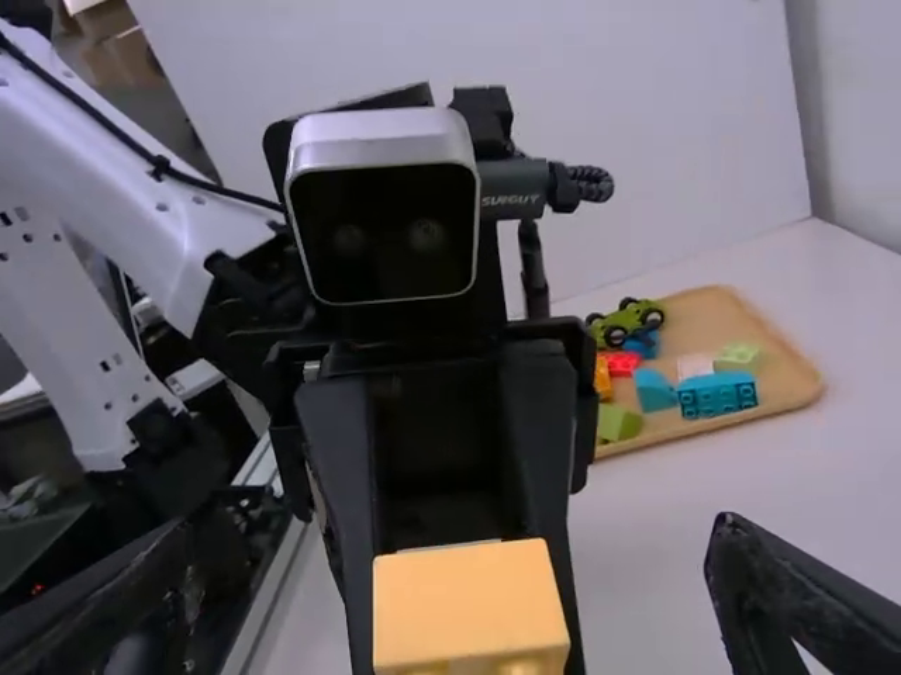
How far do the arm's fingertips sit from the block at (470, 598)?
0.9 centimeters
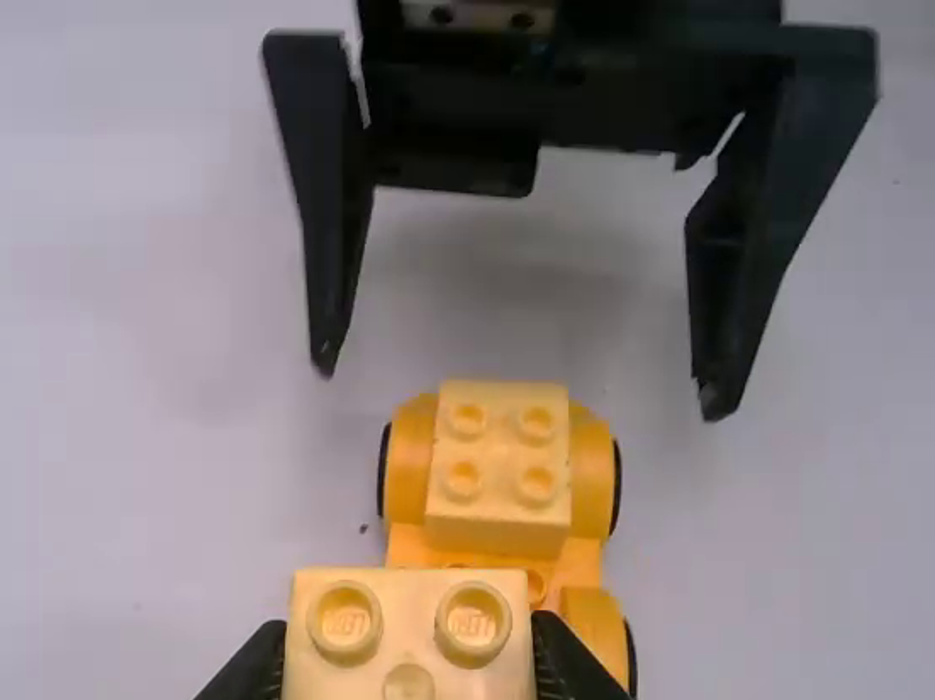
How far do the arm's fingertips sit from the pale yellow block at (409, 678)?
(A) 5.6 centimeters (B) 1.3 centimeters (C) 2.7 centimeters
B
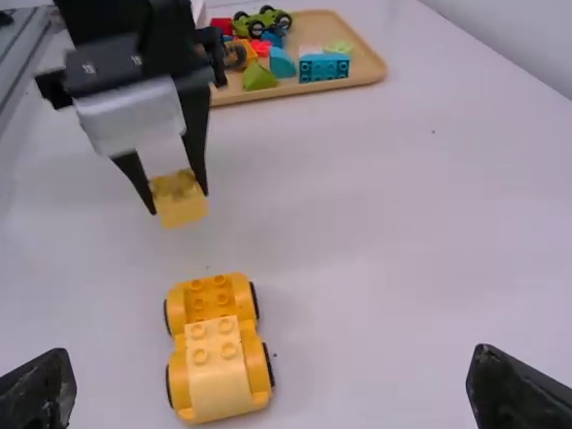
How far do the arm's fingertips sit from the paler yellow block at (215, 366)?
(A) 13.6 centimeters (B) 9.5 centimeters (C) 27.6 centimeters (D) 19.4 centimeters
A
